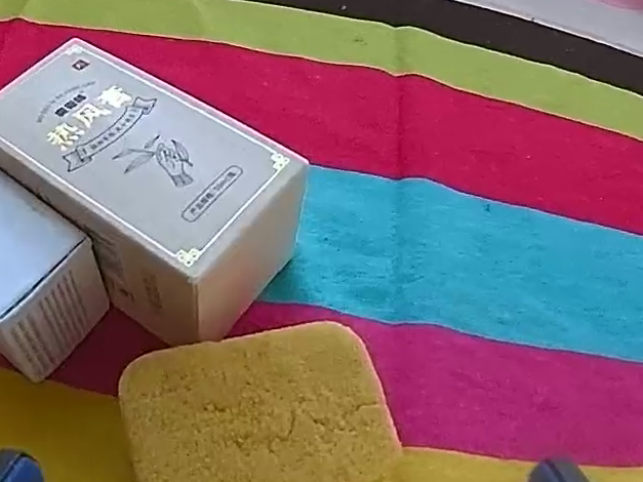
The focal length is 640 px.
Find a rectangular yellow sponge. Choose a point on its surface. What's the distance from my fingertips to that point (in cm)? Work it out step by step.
Where the fingertips would meet: pixel (291, 452), depth ≈ 12.9 cm
Rectangular yellow sponge: pixel (257, 426), depth ≈ 15.1 cm
Ahead = object depth - fingertip depth = 15.1 - 12.9 = 2.2 cm
Right of the fingertips ≈ -0.8 cm
Down from the fingertips ≈ -0.1 cm
Distance = √(ahead² + right² + down²) = √(2.2² + (-0.8)² + (-0.1)²) = 2.3 cm
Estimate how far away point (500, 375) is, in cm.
19.9
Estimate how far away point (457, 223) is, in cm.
23.2
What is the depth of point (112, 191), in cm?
16.0
